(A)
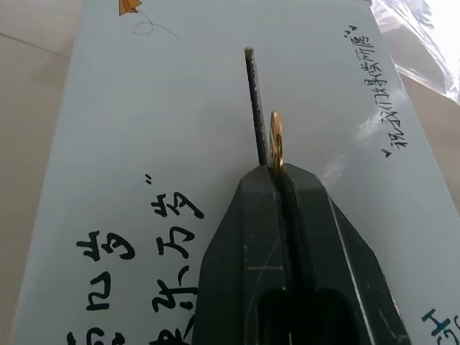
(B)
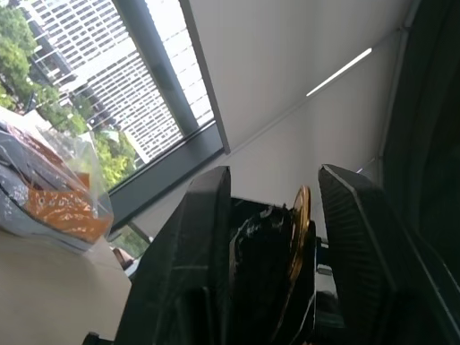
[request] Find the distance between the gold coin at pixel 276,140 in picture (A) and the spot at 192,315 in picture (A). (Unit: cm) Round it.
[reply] 5
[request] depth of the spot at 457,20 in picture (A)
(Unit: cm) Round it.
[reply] 35
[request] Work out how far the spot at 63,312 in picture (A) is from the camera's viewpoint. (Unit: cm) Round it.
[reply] 8
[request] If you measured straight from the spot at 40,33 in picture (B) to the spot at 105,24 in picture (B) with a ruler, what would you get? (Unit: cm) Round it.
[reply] 20
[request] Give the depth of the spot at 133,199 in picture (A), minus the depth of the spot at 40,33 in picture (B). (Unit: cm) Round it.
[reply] -99
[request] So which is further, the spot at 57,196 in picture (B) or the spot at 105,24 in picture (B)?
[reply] spot at 105,24 in picture (B)
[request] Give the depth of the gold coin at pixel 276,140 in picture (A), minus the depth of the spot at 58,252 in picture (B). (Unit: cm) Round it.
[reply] -43
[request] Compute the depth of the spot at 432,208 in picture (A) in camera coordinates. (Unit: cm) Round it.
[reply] 11
